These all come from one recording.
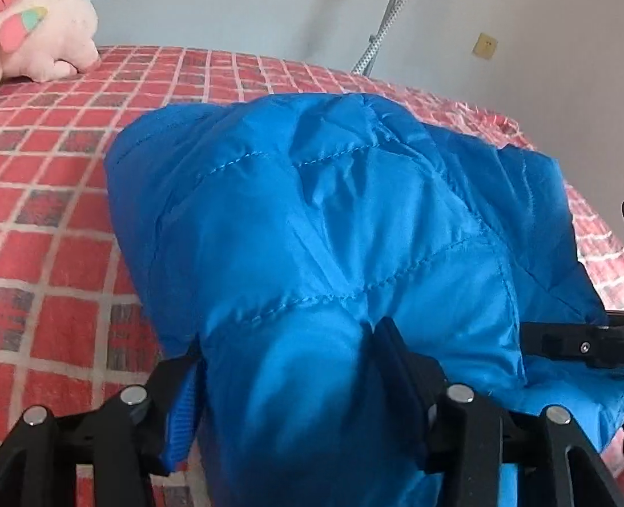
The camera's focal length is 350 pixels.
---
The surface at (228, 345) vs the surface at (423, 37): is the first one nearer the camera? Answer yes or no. yes
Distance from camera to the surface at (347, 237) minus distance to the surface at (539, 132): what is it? roughly -116.0 centimetres
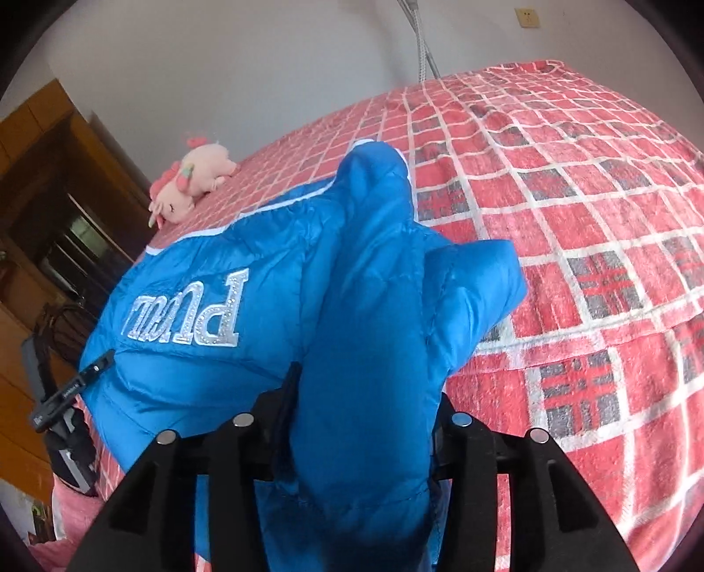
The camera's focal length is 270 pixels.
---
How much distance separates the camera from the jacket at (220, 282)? roughly 17.6 centimetres
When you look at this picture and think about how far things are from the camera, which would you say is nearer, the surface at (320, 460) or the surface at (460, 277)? the surface at (320, 460)
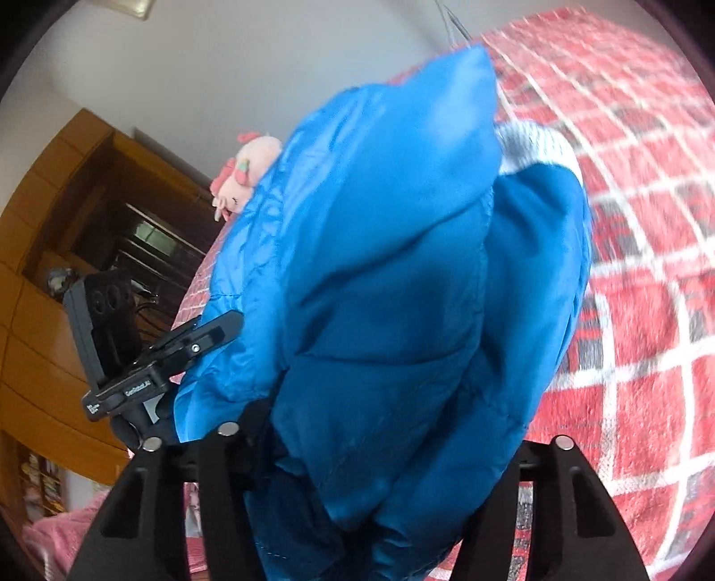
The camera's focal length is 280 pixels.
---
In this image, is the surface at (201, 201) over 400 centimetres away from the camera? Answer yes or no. no
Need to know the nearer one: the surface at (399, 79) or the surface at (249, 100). the surface at (399, 79)
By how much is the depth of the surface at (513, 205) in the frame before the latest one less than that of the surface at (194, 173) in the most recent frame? 147.9 centimetres
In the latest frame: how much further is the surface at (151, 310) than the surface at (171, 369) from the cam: roughly 140.6 centimetres
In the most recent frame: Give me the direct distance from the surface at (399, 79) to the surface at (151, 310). roughly 196.0 centimetres
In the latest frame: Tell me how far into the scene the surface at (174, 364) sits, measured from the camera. roughly 13.5 centimetres
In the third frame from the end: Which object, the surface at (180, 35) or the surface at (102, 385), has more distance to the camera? the surface at (180, 35)
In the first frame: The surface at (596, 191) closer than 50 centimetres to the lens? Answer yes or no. no
